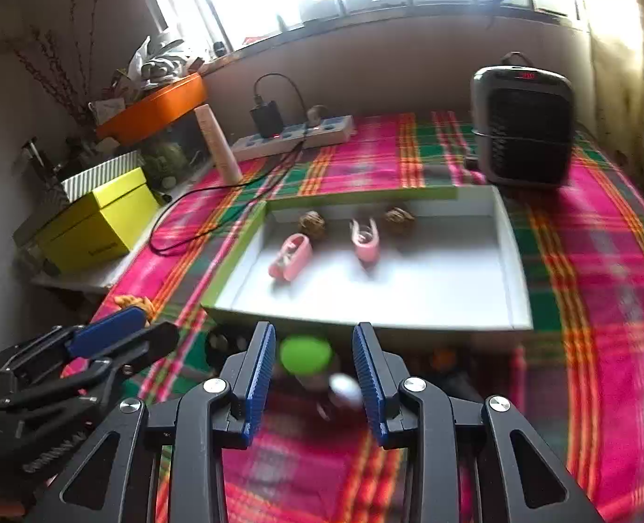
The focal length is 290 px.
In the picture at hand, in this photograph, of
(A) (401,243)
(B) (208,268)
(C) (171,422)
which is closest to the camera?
(C) (171,422)

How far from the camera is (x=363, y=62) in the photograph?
48.2 cm

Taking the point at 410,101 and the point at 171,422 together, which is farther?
the point at 410,101

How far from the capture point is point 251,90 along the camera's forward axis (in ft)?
1.87

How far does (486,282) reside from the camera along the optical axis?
0.20 meters

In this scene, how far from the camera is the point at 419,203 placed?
26.0cm

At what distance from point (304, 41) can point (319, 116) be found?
190 millimetres

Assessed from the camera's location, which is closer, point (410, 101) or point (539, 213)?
point (539, 213)

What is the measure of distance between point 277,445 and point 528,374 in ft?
0.56

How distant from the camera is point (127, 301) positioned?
0.914 feet

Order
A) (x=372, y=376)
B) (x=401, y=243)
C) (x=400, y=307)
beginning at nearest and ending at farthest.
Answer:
(x=372, y=376), (x=400, y=307), (x=401, y=243)

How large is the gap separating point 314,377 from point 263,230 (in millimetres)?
177

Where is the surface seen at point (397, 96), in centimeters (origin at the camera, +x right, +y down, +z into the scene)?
(15.9, -34.1, 51.5)

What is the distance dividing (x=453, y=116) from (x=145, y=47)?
66.6cm

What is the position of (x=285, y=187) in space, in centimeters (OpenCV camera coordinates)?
(-5.0, -10.3, 39.2)

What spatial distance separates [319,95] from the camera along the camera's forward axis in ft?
1.82

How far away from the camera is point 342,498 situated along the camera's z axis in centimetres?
12.7

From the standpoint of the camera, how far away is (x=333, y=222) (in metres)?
0.30

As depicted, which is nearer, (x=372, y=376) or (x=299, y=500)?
(x=372, y=376)

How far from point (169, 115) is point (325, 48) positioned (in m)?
0.35

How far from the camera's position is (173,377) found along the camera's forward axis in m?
0.22

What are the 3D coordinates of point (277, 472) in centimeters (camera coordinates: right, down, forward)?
(-2.7, 13.5, 14.7)

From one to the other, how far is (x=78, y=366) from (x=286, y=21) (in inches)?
29.15
